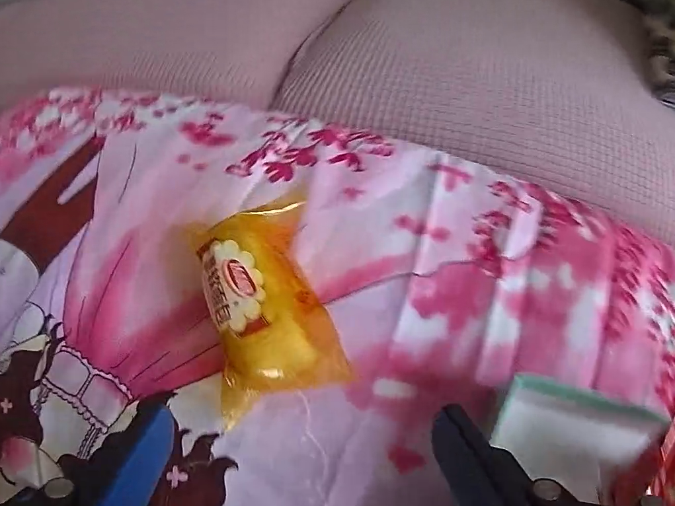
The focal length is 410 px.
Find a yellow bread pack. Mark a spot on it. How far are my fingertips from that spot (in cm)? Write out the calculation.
Where the fingertips would meet: pixel (302, 408), depth ~ 12.9 cm
Yellow bread pack: pixel (278, 335), depth ~ 16.6 cm
Forward = object depth - fingertip depth = 16.6 - 12.9 = 3.7 cm
Right of the fingertips ~ -0.9 cm
Down from the fingertips ~ -2.0 cm
Total distance = sqrt(forward**2 + right**2 + down**2) = sqrt(3.7**2 + (-0.9)**2 + (-2.0)**2) = 4.3 cm
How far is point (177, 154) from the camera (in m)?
0.268
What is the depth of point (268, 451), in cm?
18.4
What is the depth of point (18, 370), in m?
0.210
